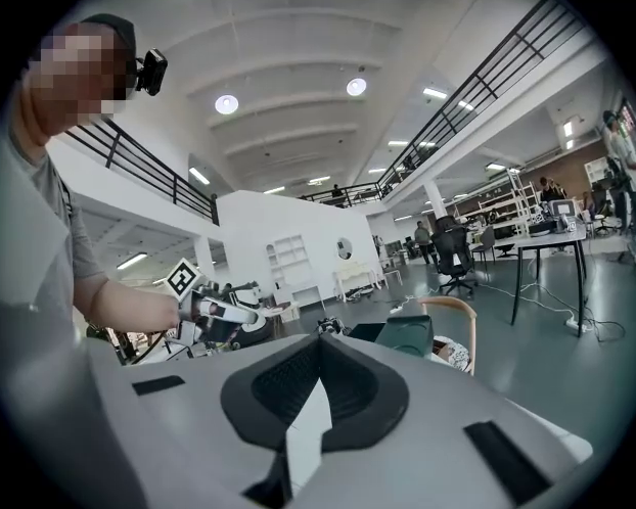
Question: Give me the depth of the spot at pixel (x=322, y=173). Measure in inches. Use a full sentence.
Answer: The spot at pixel (x=322, y=173) lies at roughly 301.0 in from the camera.

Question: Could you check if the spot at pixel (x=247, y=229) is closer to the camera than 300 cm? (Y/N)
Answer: N

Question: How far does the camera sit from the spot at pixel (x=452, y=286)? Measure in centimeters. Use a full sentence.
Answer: The distance between the lens and the spot at pixel (x=452, y=286) is 184.5 cm.

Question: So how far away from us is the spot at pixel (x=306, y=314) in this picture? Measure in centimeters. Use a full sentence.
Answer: Along the camera's viewing axis, the spot at pixel (x=306, y=314) is 332.5 cm out.

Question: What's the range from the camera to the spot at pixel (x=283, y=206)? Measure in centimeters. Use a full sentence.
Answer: In this image, the depth of the spot at pixel (x=283, y=206) is roughly 375.1 cm.

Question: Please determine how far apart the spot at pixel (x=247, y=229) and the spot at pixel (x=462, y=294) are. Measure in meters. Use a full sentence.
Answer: Measured in 3D, the distance from the spot at pixel (x=247, y=229) to the spot at pixel (x=462, y=294) is 4.473 m.

